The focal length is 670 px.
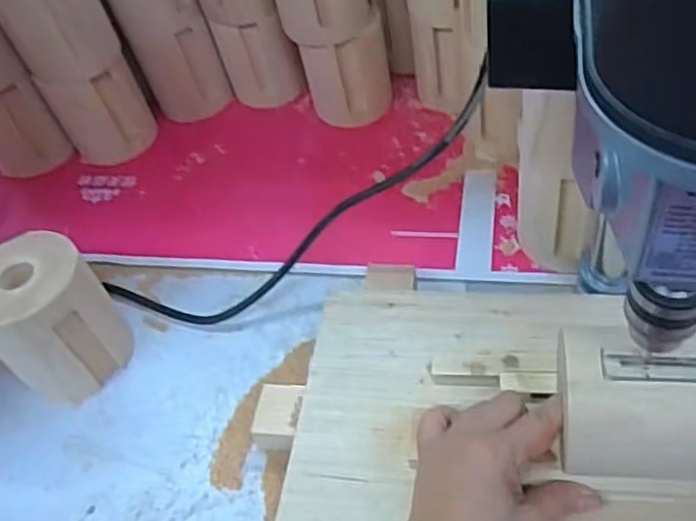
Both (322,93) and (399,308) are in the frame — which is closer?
(399,308)

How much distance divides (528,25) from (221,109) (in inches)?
20.66

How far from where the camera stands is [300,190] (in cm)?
62.4

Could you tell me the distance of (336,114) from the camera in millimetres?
662

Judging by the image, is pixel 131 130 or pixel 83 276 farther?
pixel 131 130

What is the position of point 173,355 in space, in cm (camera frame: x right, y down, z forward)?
(-13.1, 7.1, 53.1)

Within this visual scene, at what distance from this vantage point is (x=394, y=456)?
0.41 m

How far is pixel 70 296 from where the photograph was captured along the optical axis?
468 millimetres

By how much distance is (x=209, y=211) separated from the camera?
62.2 cm

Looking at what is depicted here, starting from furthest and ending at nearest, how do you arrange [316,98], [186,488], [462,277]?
[316,98] > [462,277] > [186,488]

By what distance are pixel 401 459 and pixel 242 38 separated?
0.43 metres

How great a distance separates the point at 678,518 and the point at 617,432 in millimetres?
84

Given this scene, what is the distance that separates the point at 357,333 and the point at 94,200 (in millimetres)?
326

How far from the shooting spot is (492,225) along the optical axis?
0.56 metres

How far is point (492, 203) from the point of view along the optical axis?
574 mm

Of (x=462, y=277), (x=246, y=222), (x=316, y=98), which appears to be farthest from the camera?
(x=316, y=98)

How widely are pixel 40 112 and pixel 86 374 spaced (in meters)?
0.29

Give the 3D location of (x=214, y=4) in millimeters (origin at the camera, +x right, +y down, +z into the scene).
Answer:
(-122, -236, 627)

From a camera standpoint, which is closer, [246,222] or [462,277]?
[462,277]

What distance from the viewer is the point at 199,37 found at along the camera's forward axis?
25.95 inches

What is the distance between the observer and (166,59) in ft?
2.18

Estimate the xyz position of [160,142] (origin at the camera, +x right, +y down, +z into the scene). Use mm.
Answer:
(-190, -122, 708)

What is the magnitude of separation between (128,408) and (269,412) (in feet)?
0.39
